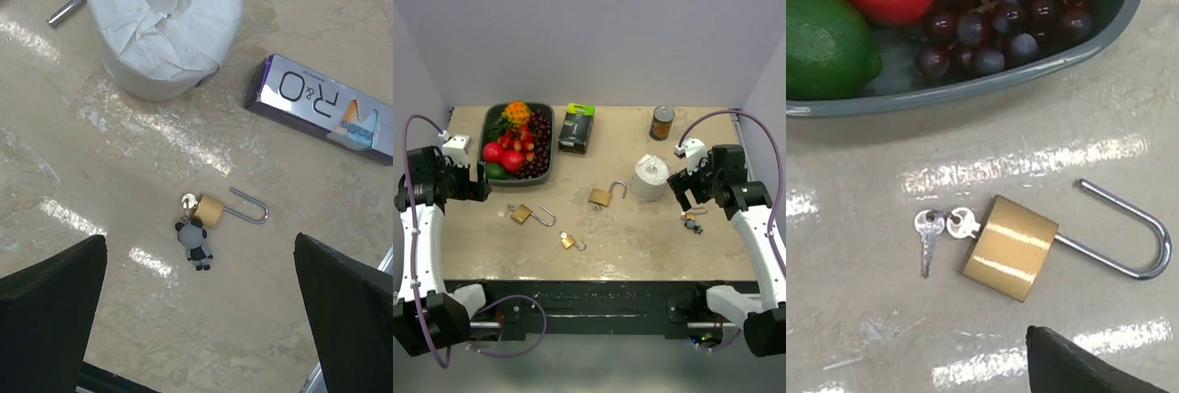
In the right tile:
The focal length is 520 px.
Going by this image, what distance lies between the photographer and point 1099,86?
1.218 feet

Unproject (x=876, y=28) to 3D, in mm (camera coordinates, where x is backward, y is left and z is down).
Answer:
(-333, 68, -107)

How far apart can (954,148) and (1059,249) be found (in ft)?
0.317

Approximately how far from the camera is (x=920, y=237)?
1.097 feet

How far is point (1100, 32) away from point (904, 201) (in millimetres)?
150

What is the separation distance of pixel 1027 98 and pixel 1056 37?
50mm

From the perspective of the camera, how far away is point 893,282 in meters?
0.328

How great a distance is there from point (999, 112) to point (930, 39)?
69 millimetres

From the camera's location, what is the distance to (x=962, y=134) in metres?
0.347

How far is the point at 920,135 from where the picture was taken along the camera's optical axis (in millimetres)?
341

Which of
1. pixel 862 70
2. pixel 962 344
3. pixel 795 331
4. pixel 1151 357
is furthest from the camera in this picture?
pixel 1151 357

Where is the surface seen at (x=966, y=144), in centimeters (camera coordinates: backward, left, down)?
(-34.7, 1.1, -3.3)

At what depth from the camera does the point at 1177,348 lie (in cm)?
36.7

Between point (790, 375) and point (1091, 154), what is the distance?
247mm

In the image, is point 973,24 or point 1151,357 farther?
point 1151,357

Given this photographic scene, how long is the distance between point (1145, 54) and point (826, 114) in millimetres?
227

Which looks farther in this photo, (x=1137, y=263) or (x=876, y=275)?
(x=1137, y=263)

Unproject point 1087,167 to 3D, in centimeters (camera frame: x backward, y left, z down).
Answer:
(-36.4, -6.9, -1.9)

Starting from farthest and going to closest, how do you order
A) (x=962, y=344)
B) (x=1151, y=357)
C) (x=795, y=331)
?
(x=1151, y=357), (x=962, y=344), (x=795, y=331)

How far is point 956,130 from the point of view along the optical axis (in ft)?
1.137

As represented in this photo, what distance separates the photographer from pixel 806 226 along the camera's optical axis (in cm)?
31.9

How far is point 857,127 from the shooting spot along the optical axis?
333 mm
